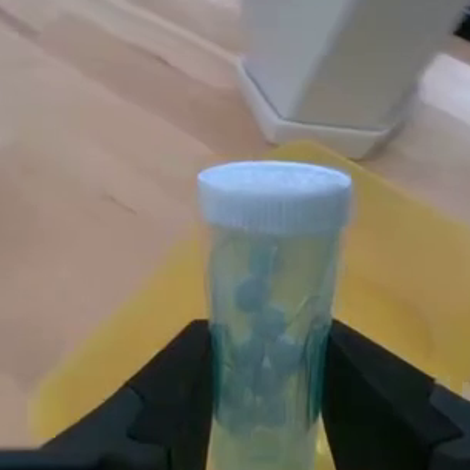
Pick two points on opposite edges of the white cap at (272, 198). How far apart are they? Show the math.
Actual size ≈ 2.8 cm
Edges: (199, 198), (350, 198)
Size in the image = 350 - 199 = 151 px
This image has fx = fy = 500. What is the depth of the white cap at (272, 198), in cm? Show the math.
Depth = focal length × actual size / size in the image = 500 × 2.8 / 151 = 9.3 cm
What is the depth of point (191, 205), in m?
0.319
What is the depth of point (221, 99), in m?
0.373
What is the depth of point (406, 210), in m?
0.290
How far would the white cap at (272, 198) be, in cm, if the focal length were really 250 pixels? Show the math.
Depth = focal length × actual size / size in the image = 250 × 2.8 / 151 = 4.6 cm
